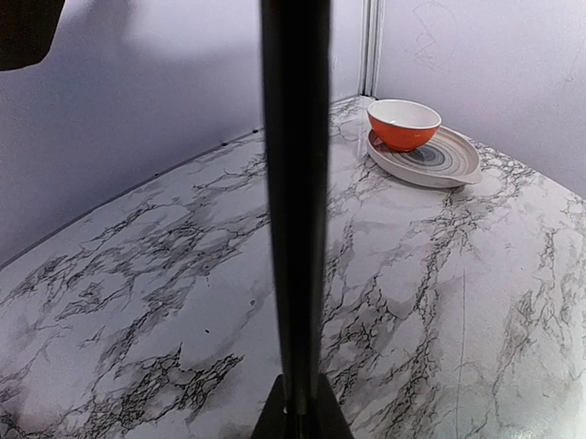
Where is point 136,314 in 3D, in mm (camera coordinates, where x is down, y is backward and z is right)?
(88, -270, -161)

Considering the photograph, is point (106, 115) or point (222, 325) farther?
point (106, 115)

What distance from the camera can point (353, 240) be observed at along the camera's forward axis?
33.7 centimetres

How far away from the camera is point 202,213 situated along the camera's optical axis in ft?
1.241

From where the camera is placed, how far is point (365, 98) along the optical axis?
0.668 metres

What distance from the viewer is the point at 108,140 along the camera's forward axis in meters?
0.394

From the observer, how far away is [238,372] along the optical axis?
0.231 metres

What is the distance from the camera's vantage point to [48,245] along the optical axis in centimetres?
34.2

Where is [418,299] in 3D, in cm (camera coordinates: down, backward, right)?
(7.1, -27.6, 11.5)

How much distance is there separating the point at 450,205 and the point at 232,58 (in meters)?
0.415

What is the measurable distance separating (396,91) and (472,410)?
692mm

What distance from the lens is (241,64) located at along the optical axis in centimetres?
48.3

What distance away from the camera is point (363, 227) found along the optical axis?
0.351 meters

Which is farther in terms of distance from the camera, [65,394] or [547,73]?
[547,73]

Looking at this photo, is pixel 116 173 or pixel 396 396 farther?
pixel 116 173

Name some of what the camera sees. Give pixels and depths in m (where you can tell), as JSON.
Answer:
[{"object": "orange bowl", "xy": [403, 123]}, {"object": "thin black shaft", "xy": [295, 183]}, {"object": "striped plate", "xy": [449, 166], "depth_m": 0.430}]

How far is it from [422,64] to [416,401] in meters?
0.659

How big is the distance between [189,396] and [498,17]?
734 millimetres
